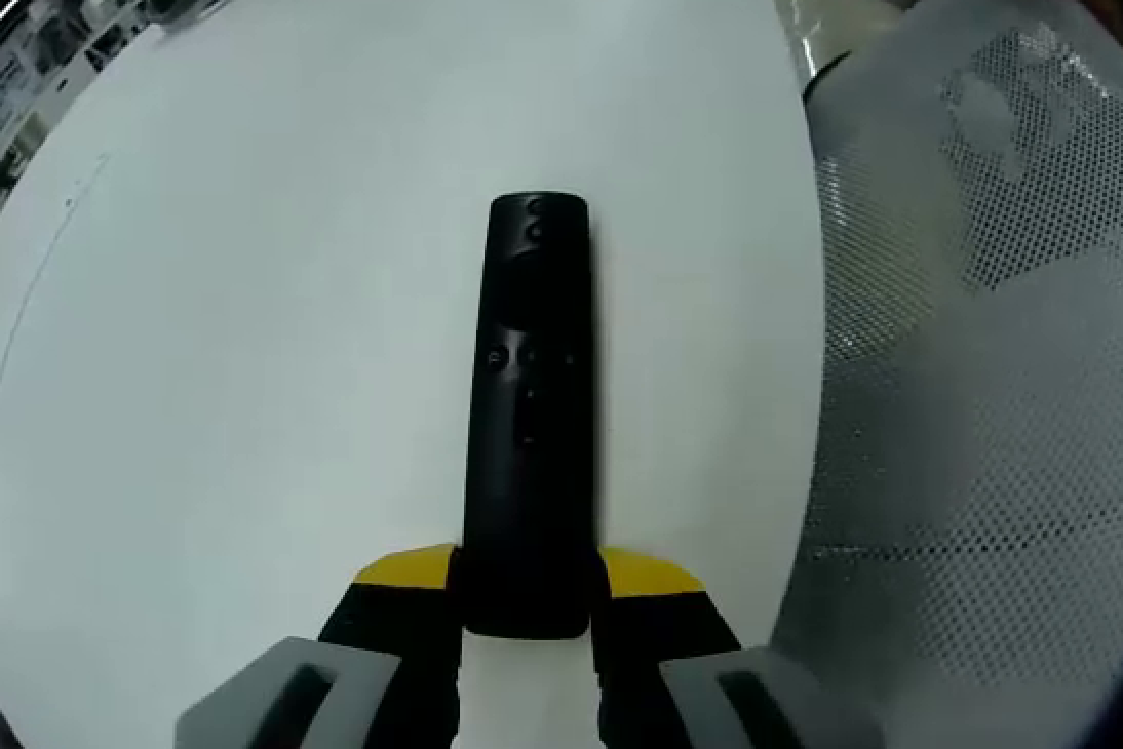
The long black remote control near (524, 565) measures 0.035 metres across.
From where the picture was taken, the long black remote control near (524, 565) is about 0.101 metres away.
